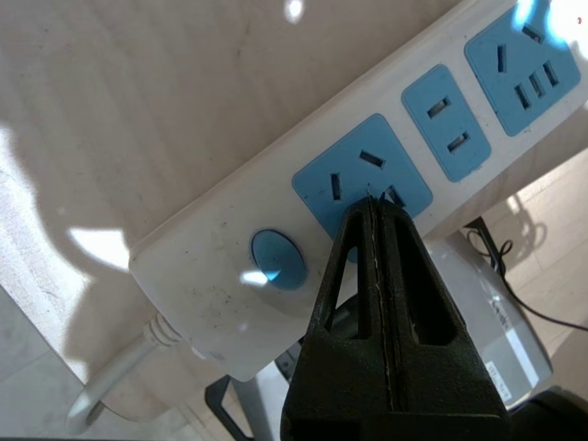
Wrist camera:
The scene depth at the power strip at 374,158 is 14.4 centimeters.
The scene depth at pixel 46,178 is 15.6 centimeters.
The scene depth at pixel 116,109 is 15.2 centimeters.
The scene depth at pixel 405,34 is 16.5 centimeters.
The scene depth at pixel 213,18 is 15.2 centimeters.
The scene depth at pixel 178,14 is 14.9 centimeters.
Pixel 206,166 sits 16.1 centimeters from the camera.
